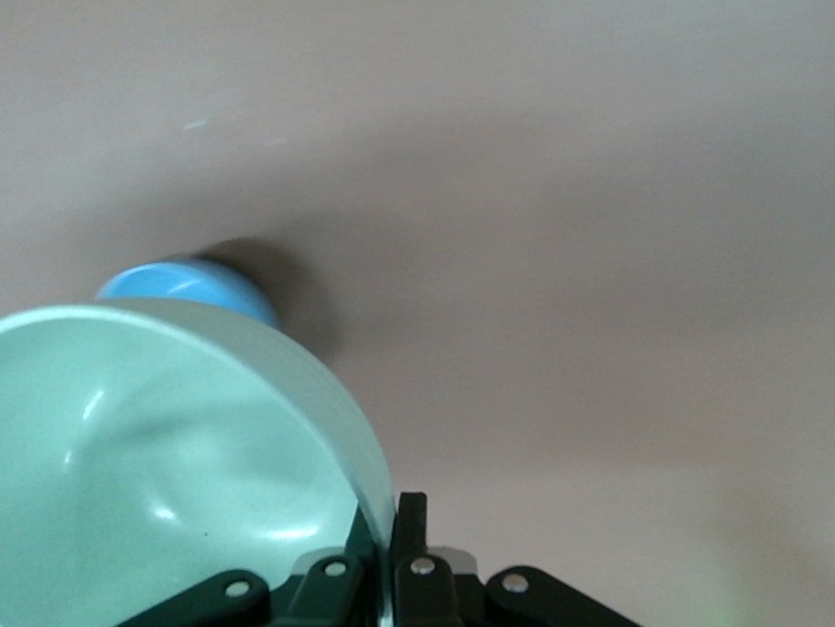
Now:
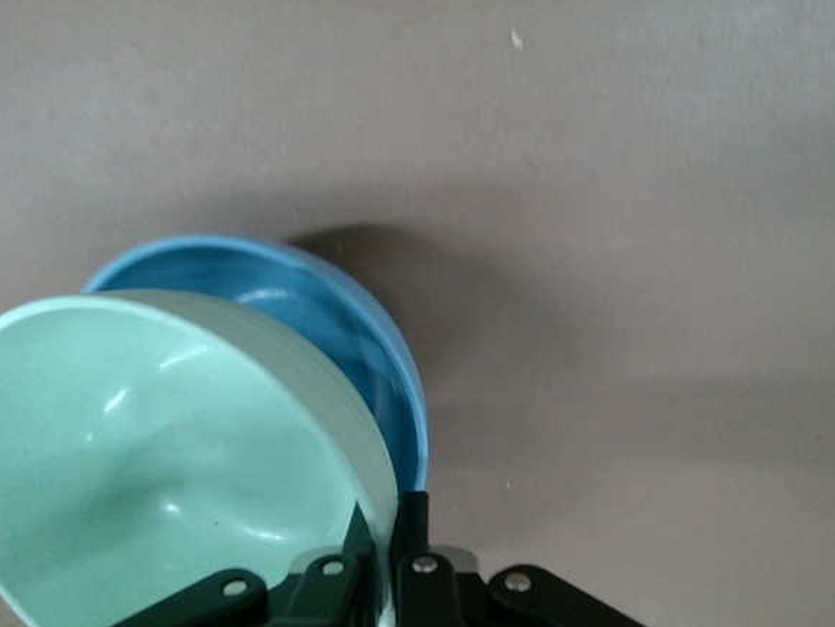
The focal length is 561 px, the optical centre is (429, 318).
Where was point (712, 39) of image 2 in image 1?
[373, 124]
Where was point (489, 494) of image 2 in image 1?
[341, 365]
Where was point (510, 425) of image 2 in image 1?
[340, 326]
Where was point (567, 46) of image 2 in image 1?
[310, 136]
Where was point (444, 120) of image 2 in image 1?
[265, 179]
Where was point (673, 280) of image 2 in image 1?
[393, 240]
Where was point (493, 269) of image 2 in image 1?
[308, 247]
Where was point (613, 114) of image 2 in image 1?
[340, 165]
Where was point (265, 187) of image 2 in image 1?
[190, 223]
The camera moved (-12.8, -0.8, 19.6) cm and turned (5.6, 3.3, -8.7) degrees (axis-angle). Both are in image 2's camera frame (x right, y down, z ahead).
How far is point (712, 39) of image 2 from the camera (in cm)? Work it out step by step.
Same point in image 1: (373, 124)
Lens distortion: small
Corrected for the turn = (373, 124) rotated by (-5.6, -3.3, 8.7) degrees = (368, 174)
Disparity in x = 368 - 712 = -344 px
Pixels from centre = 368 - 429 = -61 px
Depth = (focal length * move right - pixels from centre * move ahead) / disparity = (561 * (-12.8) - (-61) * 19.6) / (-344) = (-7180.8 - (-1195.6)) / (-344) = -5985.2 / (-344) = 17.4 cm
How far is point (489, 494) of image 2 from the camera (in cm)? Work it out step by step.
Same point in image 1: (341, 365)
Lens distortion: small
Corrected for the turn = (341, 365) rotated by (-5.6, -3.3, 8.7) degrees = (296, 405)
Disparity in x = 296 - 489 = -193 px
Pixels from centre = 296 - 429 = -133 px
Depth = (focal length * move right - pixels from centre * move ahead) / disparity = (561 * (-12.8) - (-133) * 19.6) / (-193) = (-7180.8 - (-2606.8)) / (-193) = -4574 / (-193) = 23.7 cm
